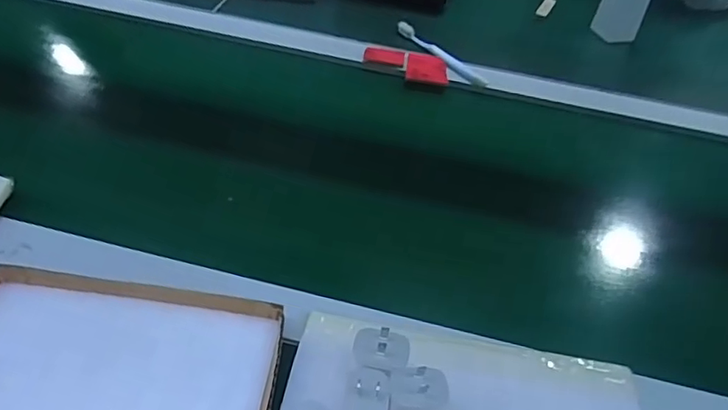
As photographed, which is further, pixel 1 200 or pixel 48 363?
pixel 1 200

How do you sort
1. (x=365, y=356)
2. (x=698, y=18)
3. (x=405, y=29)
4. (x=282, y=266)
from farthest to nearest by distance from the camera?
(x=698, y=18)
(x=405, y=29)
(x=282, y=266)
(x=365, y=356)

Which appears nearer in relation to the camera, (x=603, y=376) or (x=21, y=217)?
(x=603, y=376)

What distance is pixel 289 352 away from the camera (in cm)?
44.8

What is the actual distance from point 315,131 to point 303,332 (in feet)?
1.143

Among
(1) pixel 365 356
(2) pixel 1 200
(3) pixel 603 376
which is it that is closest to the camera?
(1) pixel 365 356

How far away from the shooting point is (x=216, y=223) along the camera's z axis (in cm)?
68.3

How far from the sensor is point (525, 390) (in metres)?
0.440

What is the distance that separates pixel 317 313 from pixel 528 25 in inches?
26.99

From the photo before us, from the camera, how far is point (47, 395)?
1.360 feet

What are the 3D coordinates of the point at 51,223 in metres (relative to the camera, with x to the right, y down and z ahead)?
(-0.315, 0.019, 0.570)

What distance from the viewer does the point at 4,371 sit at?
1.390ft

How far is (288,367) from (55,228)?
0.303 meters

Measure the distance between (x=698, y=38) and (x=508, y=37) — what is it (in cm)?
34.7

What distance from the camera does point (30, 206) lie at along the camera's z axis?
55.5 cm

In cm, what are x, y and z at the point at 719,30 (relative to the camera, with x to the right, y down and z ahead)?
(62.8, -30.8, 99.9)

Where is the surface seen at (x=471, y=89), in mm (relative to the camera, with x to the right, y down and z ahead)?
(148, -158, 775)

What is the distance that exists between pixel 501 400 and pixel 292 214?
384 mm

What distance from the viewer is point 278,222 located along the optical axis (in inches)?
28.31

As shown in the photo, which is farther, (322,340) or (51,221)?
(51,221)

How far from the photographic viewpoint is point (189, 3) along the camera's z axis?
2.927ft

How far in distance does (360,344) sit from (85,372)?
0.701 ft

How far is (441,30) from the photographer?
95.9 centimetres
